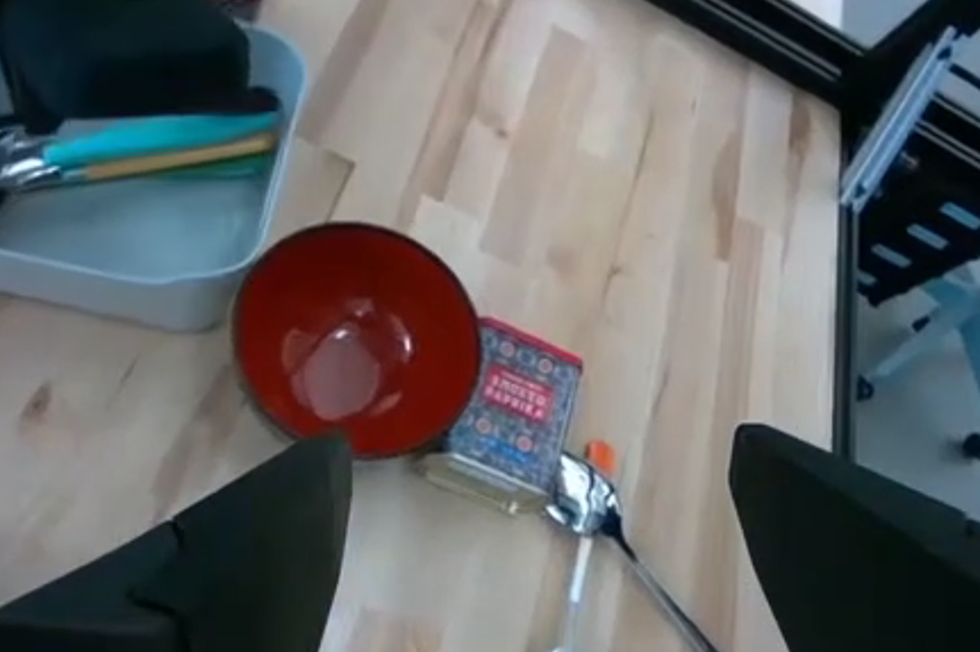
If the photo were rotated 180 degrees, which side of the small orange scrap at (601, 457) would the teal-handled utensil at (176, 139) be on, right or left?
right
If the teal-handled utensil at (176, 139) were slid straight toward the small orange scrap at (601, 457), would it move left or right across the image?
right
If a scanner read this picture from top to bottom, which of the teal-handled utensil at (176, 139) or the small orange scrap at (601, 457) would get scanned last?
the small orange scrap
